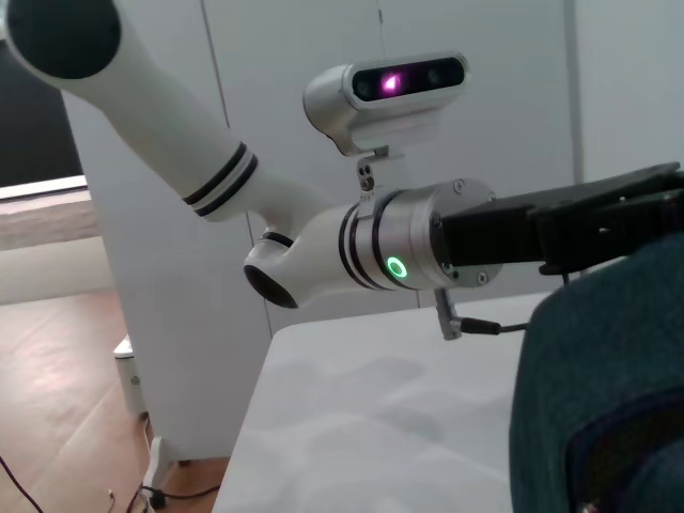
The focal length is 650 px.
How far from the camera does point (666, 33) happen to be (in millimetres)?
929

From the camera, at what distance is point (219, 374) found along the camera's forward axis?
64.48 inches

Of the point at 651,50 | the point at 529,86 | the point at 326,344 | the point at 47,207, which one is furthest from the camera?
the point at 47,207

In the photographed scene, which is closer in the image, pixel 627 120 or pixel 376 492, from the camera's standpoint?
pixel 376 492

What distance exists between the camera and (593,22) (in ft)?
3.930

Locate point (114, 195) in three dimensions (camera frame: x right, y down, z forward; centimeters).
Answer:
(-54.8, -15.0, 152.1)

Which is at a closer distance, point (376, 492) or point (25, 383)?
point (376, 492)

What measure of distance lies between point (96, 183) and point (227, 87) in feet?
1.277

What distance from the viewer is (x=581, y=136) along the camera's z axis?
1352 millimetres

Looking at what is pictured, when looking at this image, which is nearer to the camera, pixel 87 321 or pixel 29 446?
pixel 29 446

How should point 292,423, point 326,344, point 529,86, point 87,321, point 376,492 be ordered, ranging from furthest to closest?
point 87,321 > point 529,86 > point 326,344 > point 292,423 > point 376,492

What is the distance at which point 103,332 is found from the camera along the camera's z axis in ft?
8.920

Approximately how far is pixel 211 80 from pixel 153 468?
981 mm

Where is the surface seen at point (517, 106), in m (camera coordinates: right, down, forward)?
(0.355, -0.323, 1.373)

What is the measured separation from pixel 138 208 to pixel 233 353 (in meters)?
0.419

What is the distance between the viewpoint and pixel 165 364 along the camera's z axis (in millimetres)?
1647

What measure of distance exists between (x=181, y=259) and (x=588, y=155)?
37.14 inches

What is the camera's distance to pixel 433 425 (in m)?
0.488

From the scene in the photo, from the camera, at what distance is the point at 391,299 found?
5.019 feet

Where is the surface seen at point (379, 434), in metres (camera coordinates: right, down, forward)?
(0.023, 0.131, 0.486)

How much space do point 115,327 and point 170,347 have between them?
1250 millimetres

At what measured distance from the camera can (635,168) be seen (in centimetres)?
111.0

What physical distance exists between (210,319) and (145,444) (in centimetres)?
53.0
